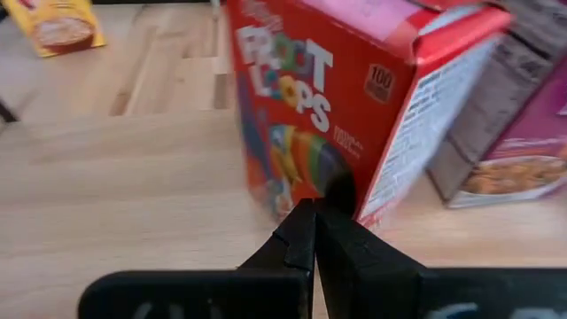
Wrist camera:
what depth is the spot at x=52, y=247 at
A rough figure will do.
0.15 m.
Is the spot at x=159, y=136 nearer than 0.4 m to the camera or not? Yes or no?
Yes.
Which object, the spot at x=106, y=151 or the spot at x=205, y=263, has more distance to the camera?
The spot at x=106, y=151.
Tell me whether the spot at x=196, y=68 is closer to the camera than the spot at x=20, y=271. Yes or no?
No.
